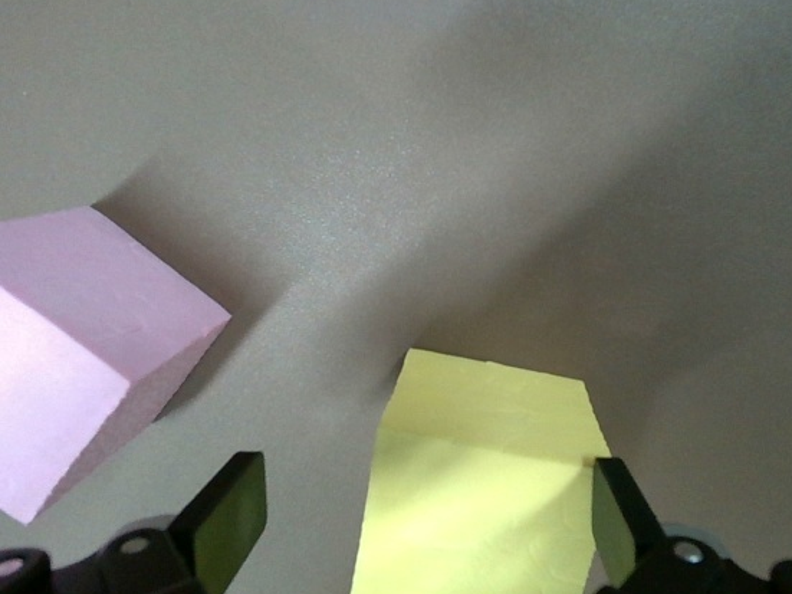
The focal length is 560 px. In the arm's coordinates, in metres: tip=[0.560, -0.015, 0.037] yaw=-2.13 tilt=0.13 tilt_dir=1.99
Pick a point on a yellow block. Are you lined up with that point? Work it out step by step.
Yellow block: at (480, 485)
Spot straight below the gripper: (429, 485)
Gap right in the picture ≈ 0.016 m
Gap up in the picture ≈ 0.011 m
Picture right, in the arm's axes = (cos(yaw), sin(yaw)) = (cos(-2.13), sin(-2.13)) = (-0.531, -0.848)
Picture up, in the arm's axes = (-sin(yaw), cos(yaw)) = (0.848, -0.531)
Move = gap right × picture right + gap up × picture up = 0.016 × (-0.531, -0.848) + 0.011 × (0.848, -0.531) = (0.001, -0.019) m
Goal = tip + move = (0.560, -0.015) + (0.001, -0.019) = (0.561, -0.034) m
Distance to move = √(0.001² + (-0.019)²) = 0.019 m
Lined up (within 0.02 m)? 0.019 < 0.02, so yes
